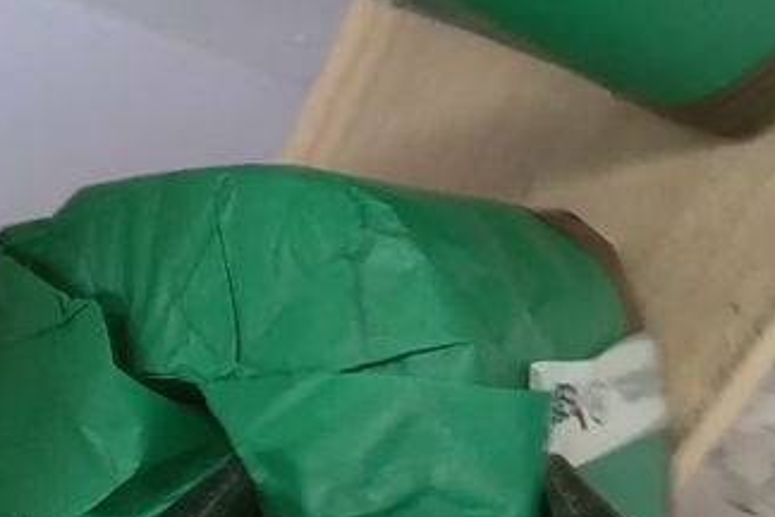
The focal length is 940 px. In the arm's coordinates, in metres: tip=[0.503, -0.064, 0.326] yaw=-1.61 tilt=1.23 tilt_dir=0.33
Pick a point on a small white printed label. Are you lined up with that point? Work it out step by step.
Small white printed label: at (608, 398)
Spot straight below the gripper: (657, 486)
Offset right in the picture: about 0.009 m (measured parallel to the ground, though from here the point appears left of the landing spot)
Offset up in the picture: about 0.014 m
Picture right, in the arm's axes = (cos(yaw), sin(yaw)) = (cos(-1.61), sin(-1.61)) = (-0.039, -0.999)
Picture up, in the arm's axes = (-sin(yaw), cos(yaw)) = (0.999, -0.039)
Move = offset right * picture right + offset up * picture up = 0.009 * (-0.039, -0.999) + 0.014 * (0.999, -0.039) = (0.014, -0.010) m
Goal = tip + move = (0.503, -0.064) + (0.014, -0.010) = (0.517, -0.074) m
Distance to move = sqrt(0.014^2 + (-0.010)^2) = 0.017 m
Lined up (within 0.02 m)? 0.017 < 0.02, so yes
